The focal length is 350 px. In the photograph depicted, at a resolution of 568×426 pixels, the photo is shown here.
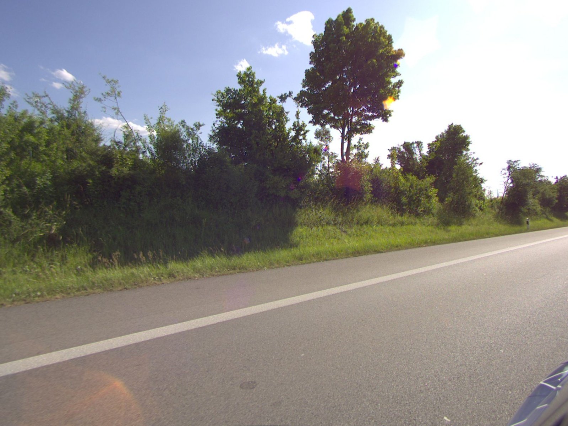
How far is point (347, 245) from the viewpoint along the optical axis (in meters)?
13.0

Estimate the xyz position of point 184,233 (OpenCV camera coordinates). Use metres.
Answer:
(-3.16, 0.61, 11.06)

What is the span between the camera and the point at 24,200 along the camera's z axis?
9.23m

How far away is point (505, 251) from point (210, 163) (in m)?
11.2

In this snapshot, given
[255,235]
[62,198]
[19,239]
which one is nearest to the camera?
[19,239]

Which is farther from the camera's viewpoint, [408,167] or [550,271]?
[408,167]

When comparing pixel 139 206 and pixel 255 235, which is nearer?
pixel 139 206

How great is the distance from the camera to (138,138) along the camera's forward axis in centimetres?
1165

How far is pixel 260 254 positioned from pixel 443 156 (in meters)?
31.3

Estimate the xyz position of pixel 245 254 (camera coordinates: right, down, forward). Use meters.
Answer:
(-1.13, 1.17, 10.33)

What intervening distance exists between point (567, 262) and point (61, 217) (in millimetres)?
14242

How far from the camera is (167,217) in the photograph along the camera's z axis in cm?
1139

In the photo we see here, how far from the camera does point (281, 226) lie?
46.9 ft

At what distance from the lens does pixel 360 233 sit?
1708cm

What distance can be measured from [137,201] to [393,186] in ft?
55.7

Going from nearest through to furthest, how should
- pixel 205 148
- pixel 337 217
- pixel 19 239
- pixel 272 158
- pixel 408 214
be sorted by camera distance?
1. pixel 19 239
2. pixel 205 148
3. pixel 272 158
4. pixel 337 217
5. pixel 408 214

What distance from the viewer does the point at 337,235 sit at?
15653mm

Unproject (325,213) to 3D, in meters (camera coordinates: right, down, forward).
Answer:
(1.96, 0.01, 16.89)

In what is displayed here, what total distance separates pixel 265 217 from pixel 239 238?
7.46 ft

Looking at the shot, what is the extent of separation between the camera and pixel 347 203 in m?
19.7

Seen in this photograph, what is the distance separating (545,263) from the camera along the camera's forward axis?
10.1 m

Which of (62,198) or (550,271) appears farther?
(62,198)

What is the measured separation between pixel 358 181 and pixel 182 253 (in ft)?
39.5
